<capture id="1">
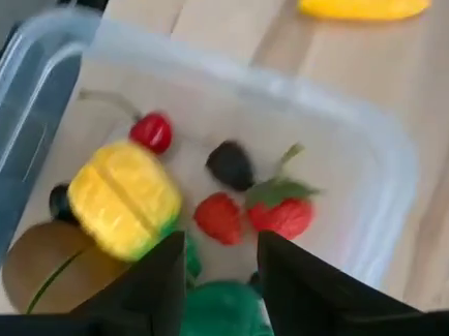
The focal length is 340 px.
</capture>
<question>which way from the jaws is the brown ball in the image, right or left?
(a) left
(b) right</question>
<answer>a</answer>
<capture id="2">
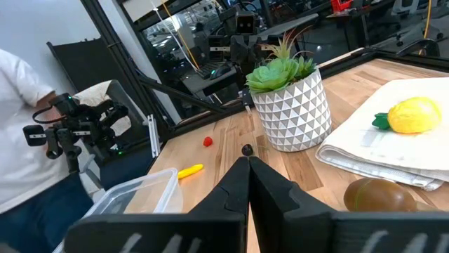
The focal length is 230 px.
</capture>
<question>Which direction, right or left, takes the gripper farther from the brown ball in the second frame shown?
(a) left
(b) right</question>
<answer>a</answer>
